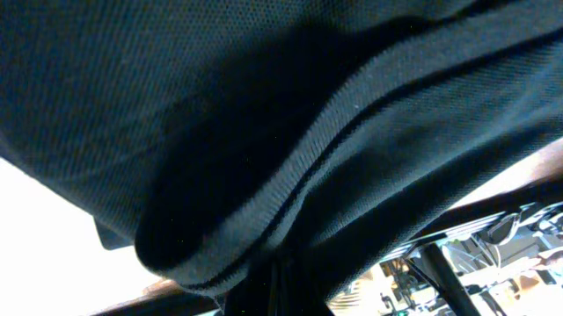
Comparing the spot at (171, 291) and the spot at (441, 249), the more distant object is the spot at (441, 249).
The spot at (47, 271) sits 205 millimetres from the camera.
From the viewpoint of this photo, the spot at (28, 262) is 189 millimetres away.
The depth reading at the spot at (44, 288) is 225 millimetres.
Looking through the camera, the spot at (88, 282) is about 238 millimetres away.
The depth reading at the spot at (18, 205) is 146 millimetres.
